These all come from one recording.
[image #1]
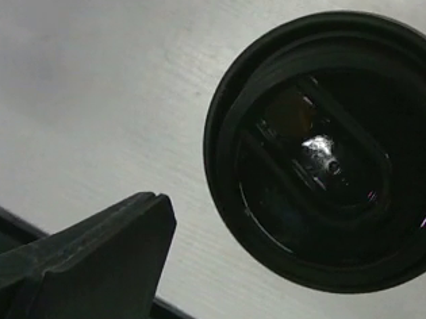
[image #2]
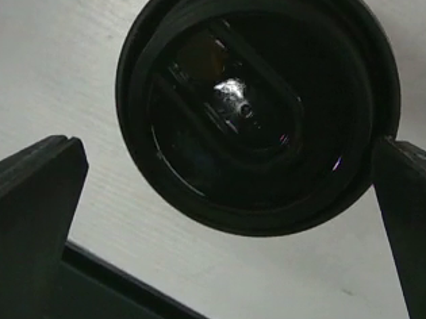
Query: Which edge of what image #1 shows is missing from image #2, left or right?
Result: Left.
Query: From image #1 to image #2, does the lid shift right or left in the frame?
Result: Left.
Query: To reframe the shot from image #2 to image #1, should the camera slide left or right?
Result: Left.
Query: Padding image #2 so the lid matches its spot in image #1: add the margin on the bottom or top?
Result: Top.
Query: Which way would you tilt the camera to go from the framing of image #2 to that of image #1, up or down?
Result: Up.
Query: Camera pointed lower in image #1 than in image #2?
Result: No.
